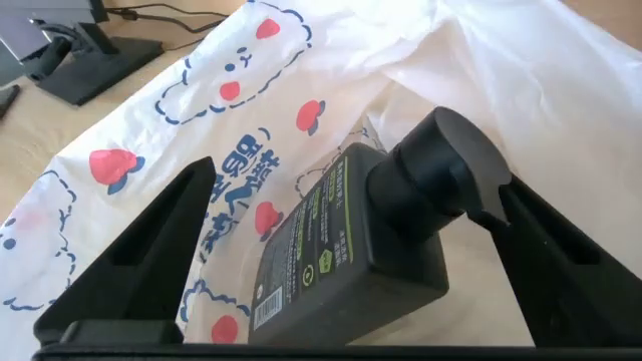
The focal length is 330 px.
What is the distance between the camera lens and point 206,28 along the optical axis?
0.551m

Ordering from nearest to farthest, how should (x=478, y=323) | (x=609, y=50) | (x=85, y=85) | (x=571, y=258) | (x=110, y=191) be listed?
(x=571, y=258) < (x=609, y=50) < (x=478, y=323) < (x=110, y=191) < (x=85, y=85)

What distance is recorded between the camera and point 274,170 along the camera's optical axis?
0.244 metres

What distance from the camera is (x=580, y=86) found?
116 mm

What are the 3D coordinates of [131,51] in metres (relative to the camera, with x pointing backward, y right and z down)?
(-0.558, -0.321, -0.222)

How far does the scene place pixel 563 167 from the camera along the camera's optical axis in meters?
0.130

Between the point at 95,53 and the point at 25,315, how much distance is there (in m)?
0.619

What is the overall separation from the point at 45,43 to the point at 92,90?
71.6 cm

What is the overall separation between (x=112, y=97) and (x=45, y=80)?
0.247 m

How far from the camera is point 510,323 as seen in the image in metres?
0.145

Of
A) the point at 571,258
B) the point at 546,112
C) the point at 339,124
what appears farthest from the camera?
the point at 339,124

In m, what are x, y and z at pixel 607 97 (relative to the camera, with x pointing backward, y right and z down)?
(-0.109, 0.094, -0.028)

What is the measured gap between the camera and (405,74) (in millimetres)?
201

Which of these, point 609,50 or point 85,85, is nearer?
point 609,50

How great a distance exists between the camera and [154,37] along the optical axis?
0.595 metres

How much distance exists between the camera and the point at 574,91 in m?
0.119

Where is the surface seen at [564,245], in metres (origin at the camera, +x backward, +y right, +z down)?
(-0.082, 0.060, 0.016)

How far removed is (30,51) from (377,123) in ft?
3.813

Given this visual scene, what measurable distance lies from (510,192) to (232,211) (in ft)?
0.608

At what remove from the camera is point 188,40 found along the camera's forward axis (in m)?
0.541

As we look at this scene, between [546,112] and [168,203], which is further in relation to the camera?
[546,112]
